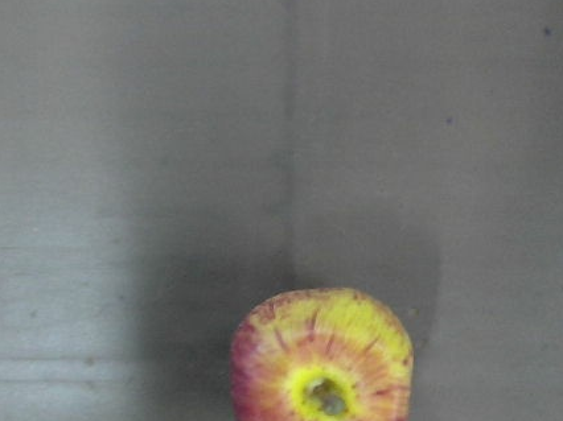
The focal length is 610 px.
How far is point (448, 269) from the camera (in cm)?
25.1
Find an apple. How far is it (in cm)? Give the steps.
Pixel: (321, 355)
Endpoints: (231, 386), (410, 386)
Apparent size = 410 − 231 = 179 px
Actual size ≈ 5.8 cm
Depth = focal length × actual size ÷ apparent size = 610 × 5.8 ÷ 179 = 19.8 cm
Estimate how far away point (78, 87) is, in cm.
24.6
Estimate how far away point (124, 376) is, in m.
0.265
